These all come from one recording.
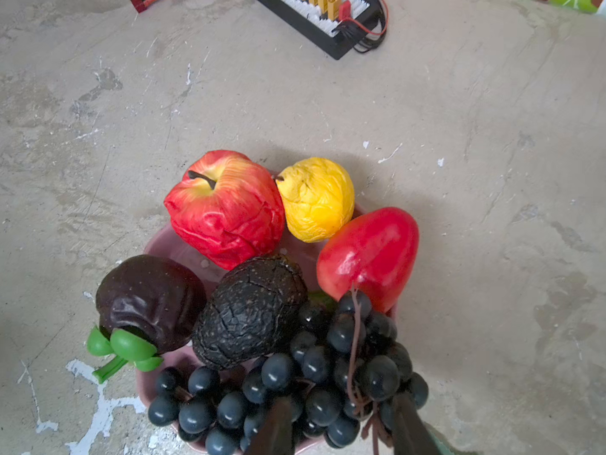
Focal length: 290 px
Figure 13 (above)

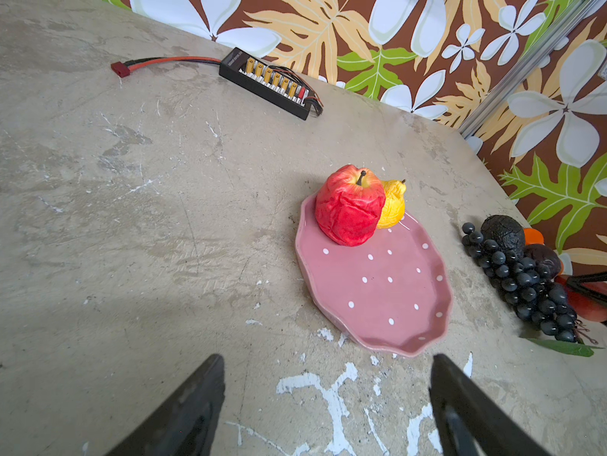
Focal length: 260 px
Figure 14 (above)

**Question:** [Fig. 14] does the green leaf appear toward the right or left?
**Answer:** right

